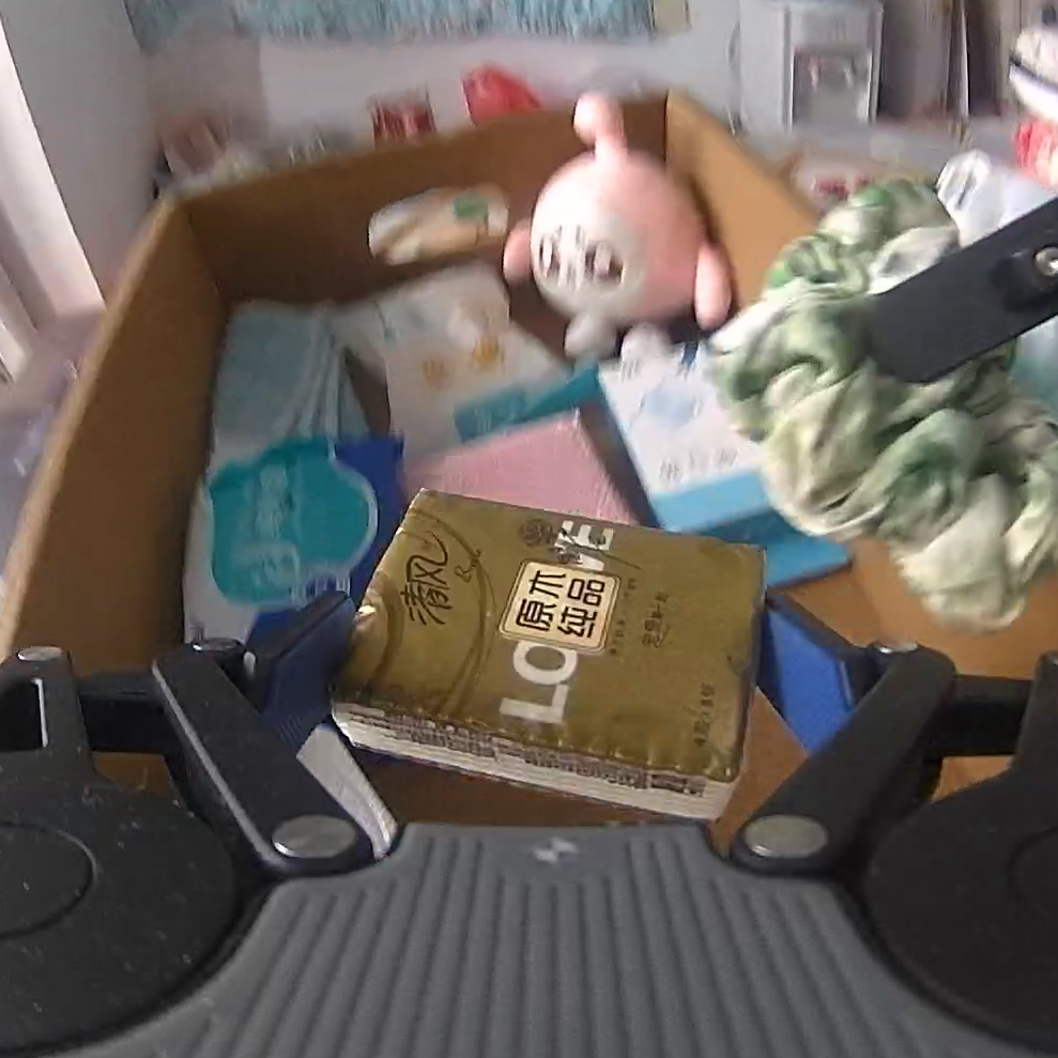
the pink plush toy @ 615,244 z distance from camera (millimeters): 375
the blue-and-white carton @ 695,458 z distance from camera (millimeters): 322
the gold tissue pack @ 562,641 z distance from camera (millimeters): 126
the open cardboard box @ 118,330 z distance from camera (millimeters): 282
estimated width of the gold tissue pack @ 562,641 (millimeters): 65
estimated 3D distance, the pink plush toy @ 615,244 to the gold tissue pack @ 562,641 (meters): 0.277
